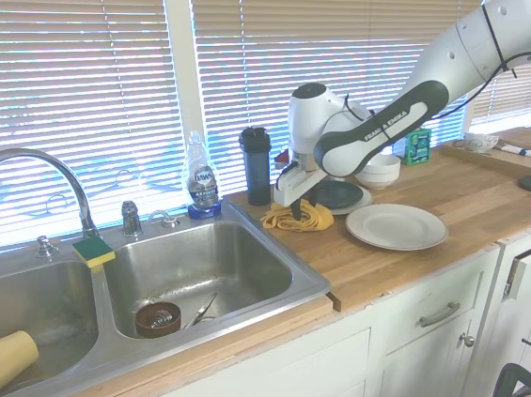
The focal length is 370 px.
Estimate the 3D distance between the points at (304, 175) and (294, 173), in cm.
3.1
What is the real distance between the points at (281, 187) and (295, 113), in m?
0.169
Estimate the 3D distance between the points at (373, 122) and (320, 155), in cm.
11.7
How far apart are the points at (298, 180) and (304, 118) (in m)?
0.159
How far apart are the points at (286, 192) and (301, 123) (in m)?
0.162
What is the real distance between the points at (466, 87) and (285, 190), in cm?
40.2
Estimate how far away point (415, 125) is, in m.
0.631
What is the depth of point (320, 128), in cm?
76.7
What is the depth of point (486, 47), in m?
0.559
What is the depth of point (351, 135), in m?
0.667
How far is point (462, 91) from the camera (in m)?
0.613
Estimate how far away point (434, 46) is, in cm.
60.8
